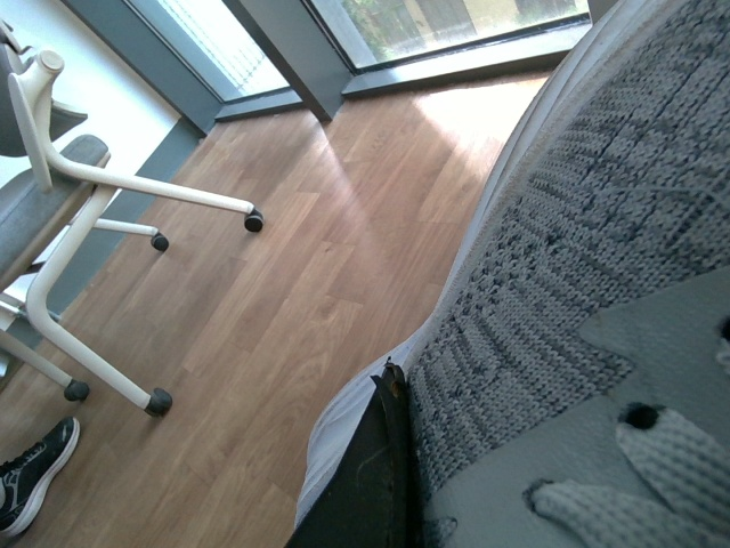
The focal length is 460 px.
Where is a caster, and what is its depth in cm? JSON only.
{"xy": [161, 400], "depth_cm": 95.7}
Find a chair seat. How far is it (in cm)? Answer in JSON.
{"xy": [34, 216], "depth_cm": 74.6}
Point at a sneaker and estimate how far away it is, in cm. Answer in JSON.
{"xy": [29, 474], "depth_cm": 101.3}
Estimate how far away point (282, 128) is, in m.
1.50
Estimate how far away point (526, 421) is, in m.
0.07
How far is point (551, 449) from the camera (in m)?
0.06
